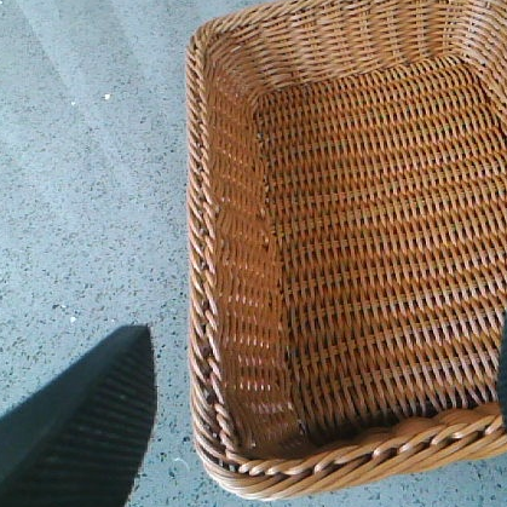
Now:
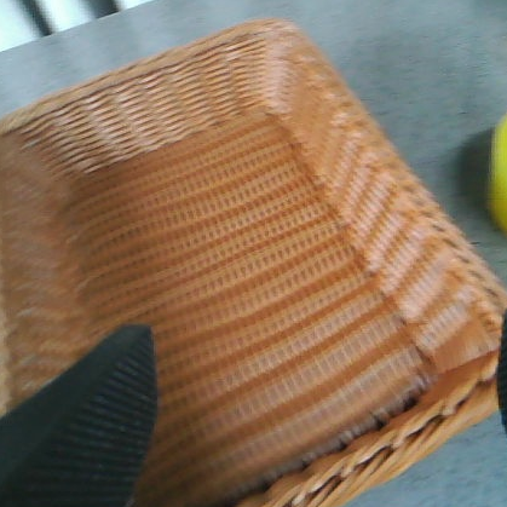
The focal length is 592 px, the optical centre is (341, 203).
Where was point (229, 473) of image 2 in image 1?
[395, 397]
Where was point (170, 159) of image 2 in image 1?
[357, 88]
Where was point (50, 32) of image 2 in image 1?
out of view
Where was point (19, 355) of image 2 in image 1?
[221, 238]
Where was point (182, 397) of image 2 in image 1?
[354, 315]
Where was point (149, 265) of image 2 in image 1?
[330, 185]
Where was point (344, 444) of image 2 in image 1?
out of view
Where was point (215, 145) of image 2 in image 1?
[405, 84]
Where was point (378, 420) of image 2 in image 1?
out of view
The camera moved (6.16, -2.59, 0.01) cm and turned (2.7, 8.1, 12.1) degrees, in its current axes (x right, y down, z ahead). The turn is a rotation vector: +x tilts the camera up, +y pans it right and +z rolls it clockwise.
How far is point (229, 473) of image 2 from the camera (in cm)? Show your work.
Same point in image 1: (395, 397)
Lens distortion: small
Corrected for the turn = (395, 397) rotated by (-2.7, -8.1, -12.1) degrees = (355, 420)
Shift in x = 355 − 229 = 126 px
Pixels from centre = 355 − 341 = 14 px
Depth = (focal length × move right − pixels from centre × move ahead) ÷ shift = (592 × 6.16 − 14 × 0.01) ÷ 126 = (3646.72 − 0.14) ÷ 126 = 3646.58 ÷ 126 = 28.9 cm
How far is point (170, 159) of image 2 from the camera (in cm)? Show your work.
Same point in image 1: (357, 88)
Lens distortion: small
Corrected for the turn = (357, 88) rotated by (-2.7, -8.1, -12.1) degrees = (252, 124)
Shift in x = 252 − 170 = 82 px
Pixels from centre = 252 − 341 = -89 px
Depth = (focal length × move right − pixels from centre × move ahead) ÷ shift = (592 × 6.16 − (-89) × 0.01) ÷ 82 = (3646.72 − (-0.89)) ÷ 82 = 3647.61 ÷ 82 = 44.5 cm
